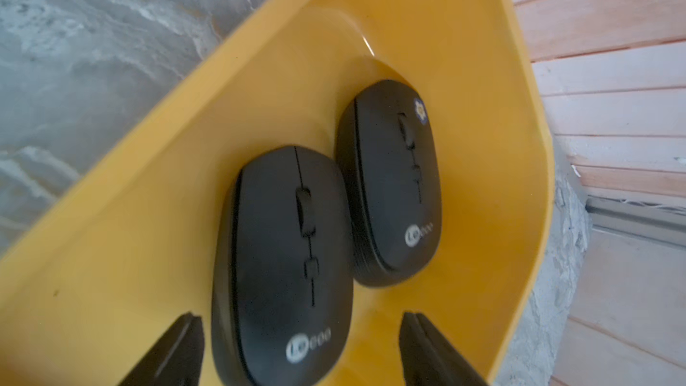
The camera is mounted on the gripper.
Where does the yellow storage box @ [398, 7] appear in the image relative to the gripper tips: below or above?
In the image, the yellow storage box @ [398, 7] is above the gripper tips.
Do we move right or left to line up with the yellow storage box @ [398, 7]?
I'd say right.
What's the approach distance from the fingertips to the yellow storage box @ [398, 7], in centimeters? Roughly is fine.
It's 8 centimeters.
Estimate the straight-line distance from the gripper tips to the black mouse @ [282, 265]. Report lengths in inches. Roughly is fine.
Distance is 1 inch.
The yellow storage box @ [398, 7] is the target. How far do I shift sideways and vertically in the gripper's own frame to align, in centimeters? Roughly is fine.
It's 4 centimeters to the right and 8 centimeters up.
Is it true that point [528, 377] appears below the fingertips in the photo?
Yes.
